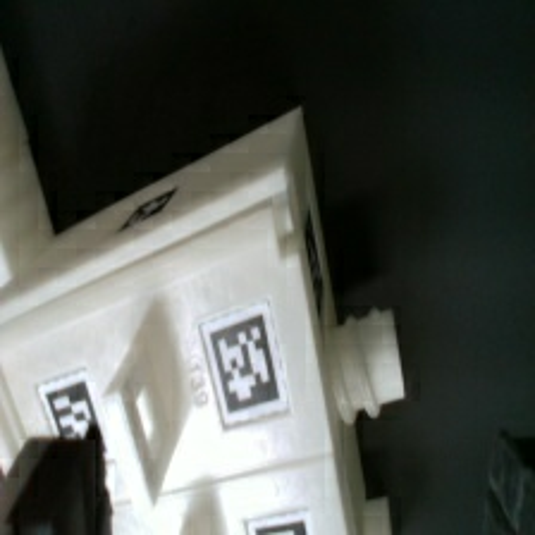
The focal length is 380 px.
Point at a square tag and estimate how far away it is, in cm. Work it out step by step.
Position in the image: (242, 347)
Edges: (211, 373), (280, 355)
Size in the image = sqrt((280 - 211)^2 + (373 - 355)^2) = 71 px
Actual size ≈ 2.6 cm
Depth = focal length * actual size / size in the image = 380 * 2.6 / 71 = 13.9 cm
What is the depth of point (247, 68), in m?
0.166
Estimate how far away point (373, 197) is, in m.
0.170
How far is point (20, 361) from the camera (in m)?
0.148
